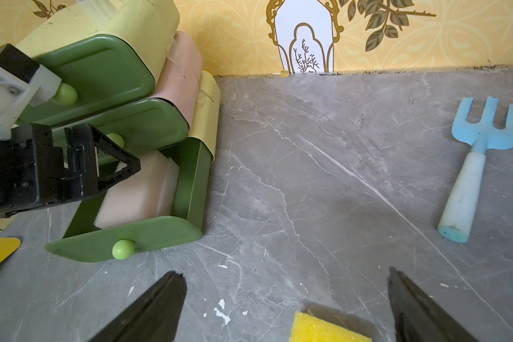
Which way in the onboard image, up or down, gets the tool pointing at the yellow sponge seen at (317, 336)? Tell me briefly.
Looks like down.
how far do the fingers have to go forward to get to the yellow sponge seen at (317, 336)
In cm, please. Roughly is fine. Tell me briefly.
I'd say 5 cm.
State whether the blue garden fork seen at (480, 134) appears left or right of the gripper. Tell me briefly.
Pretty sure it's right.
Lateral offset direction of the yellow sponge seen at (317, 336) relative to the TCP: left or right? Tell me briefly.
Hmm, right.
